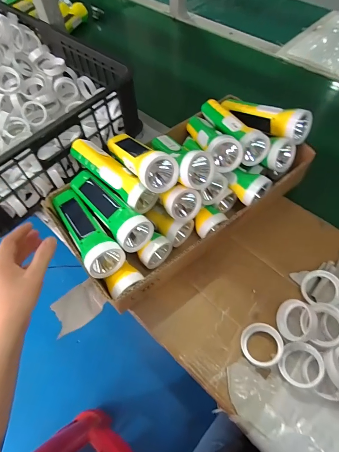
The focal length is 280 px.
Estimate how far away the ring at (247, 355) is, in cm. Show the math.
Opposite edges: (262, 322), (262, 368)
Real size ≈ 6.2 cm
Size in the image = 368 − 322 = 46 px
Depth = focal length × real size / size in the image = 280 × 6.2 / 46 = 37.7 cm
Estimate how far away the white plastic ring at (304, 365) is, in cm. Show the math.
Opposite edges: (277, 365), (324, 365)
Real size ≈ 6.1 cm
Size in the image = 324 − 277 = 47 px
Depth = focal length × real size / size in the image = 280 × 6.1 / 47 = 36.3 cm
